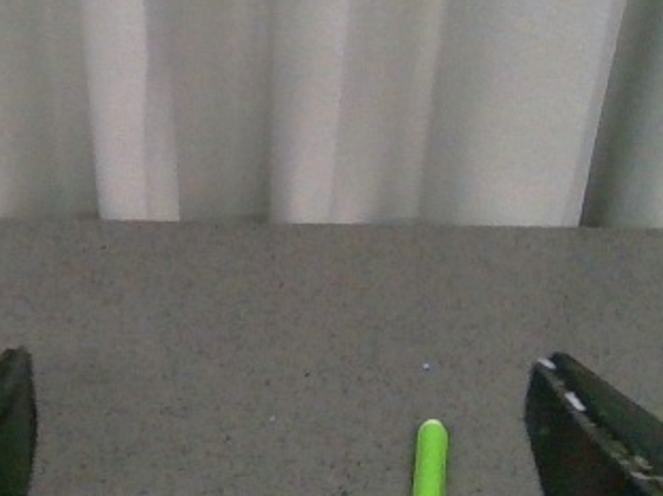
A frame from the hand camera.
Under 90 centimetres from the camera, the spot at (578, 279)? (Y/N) Y
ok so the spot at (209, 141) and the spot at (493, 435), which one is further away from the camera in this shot the spot at (209, 141)
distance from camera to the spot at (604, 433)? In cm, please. 8.8 centimetres
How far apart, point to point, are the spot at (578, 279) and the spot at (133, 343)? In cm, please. 31.1 centimetres
